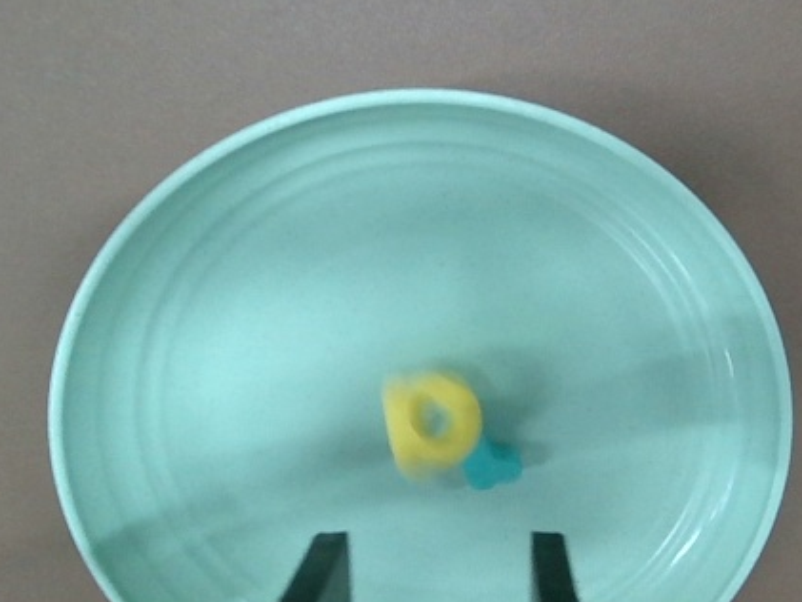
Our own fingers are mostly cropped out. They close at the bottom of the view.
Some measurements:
Input: left shift needed to align gripper with the green plate at (x=360, y=239)? Write 1 for yes and 0 for no.
Output: 1
Input: Advance the TCP 9 centimetres along its approach direction: would it remain short of the green plate at (x=360, y=239)? Write 1 for yes and 0 for no.
Output: 0
Input: Need the vertical delta between the gripper's pointing axis and the green plate at (x=360, y=239) in gripper coordinates.
Output: 7.4 centimetres up relative to the gripper axis.
